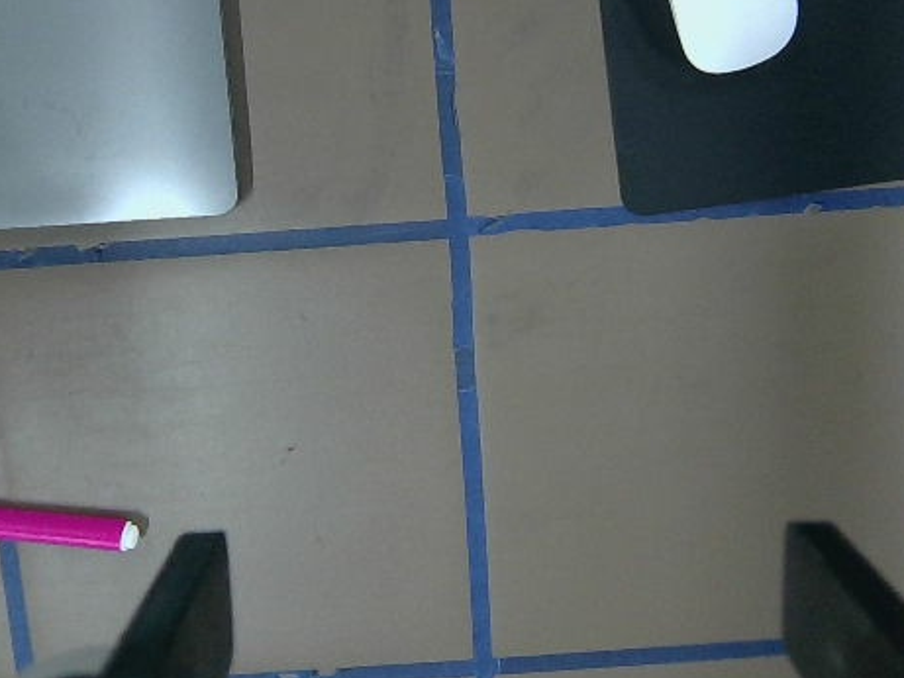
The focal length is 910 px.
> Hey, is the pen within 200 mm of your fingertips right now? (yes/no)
No.
